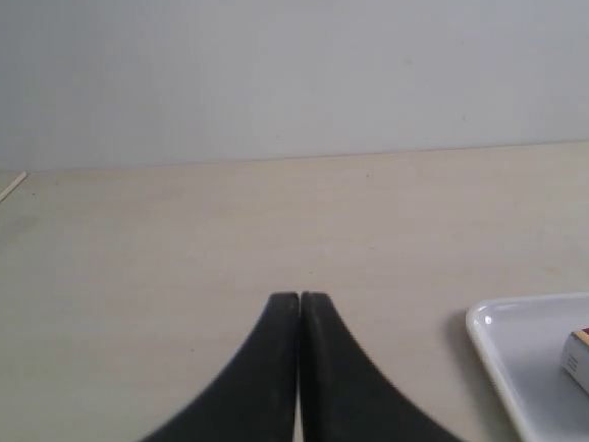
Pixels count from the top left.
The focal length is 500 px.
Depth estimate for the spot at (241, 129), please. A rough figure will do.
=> ~0.68 metres.
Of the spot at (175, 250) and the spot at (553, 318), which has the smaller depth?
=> The spot at (553, 318).
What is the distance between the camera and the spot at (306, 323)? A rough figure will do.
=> ~0.10 metres.
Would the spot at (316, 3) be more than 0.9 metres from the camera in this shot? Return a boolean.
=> False
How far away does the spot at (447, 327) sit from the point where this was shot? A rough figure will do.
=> ~0.40 metres.
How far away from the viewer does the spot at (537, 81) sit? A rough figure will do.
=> ~0.65 metres.
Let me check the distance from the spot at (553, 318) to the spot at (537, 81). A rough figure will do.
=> ~0.37 metres.
